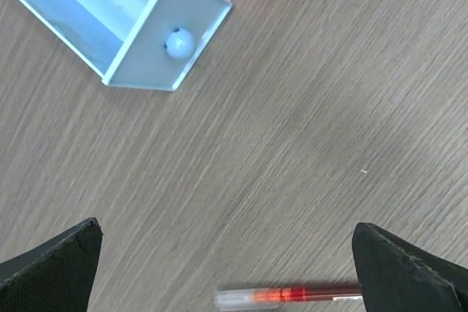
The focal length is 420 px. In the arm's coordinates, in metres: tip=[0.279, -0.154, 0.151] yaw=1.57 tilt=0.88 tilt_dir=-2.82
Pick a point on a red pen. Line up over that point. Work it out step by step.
Red pen: pixel (247, 297)
Going straight down, the gripper lands at: (308, 192)
Gap right in the picture ≈ -0.040 m
Gap up in the picture ≈ -0.073 m
Picture right, in the arm's axes = (cos(yaw), sin(yaw)) = (cos(1.57), sin(1.57)) = (0.001, 1.000)
Picture up, in the arm's axes = (-sin(yaw), cos(yaw)) = (-1.000, 0.001)
Move = gap right × picture right + gap up × picture up = -0.040 × (0.001, 1.000) + (-0.073) × (-1.000, 0.001) = (0.073, -0.040) m
New position = tip + move = (0.279, -0.154) + (0.073, -0.040) = (0.352, -0.194) m
Length of the move = √(0.073² + (-0.040)²) = 0.083 m
Lined up before the move (within 0.02 m)? 0.083 ≥ 0.02, so no
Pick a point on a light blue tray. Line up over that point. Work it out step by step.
Light blue tray: pixel (125, 9)
Going straight down, the gripper lands at: (308, 192)
Gap right in the picture ≈ -0.135 m
Gap up in the picture ≈ 0.133 m
Picture right, in the arm's axes = (cos(yaw), sin(yaw)) = (cos(1.57), sin(1.57)) = (0.001, 1.000)
Picture up, in the arm's axes = (-sin(yaw), cos(yaw)) = (-1.000, 0.001)
Move = gap right × picture right + gap up × picture up = -0.135 × (0.001, 1.000) + 0.133 × (-1.000, 0.001) = (-0.133, -0.135) m
New position = tip + move = (0.279, -0.154) + (-0.133, -0.135) = (0.146, -0.289) m
Length of the move = √((-0.133)² + (-0.135)²) = 0.190 m
Lined up before the move (within 0.02 m)? 0.190 ≥ 0.02, so no
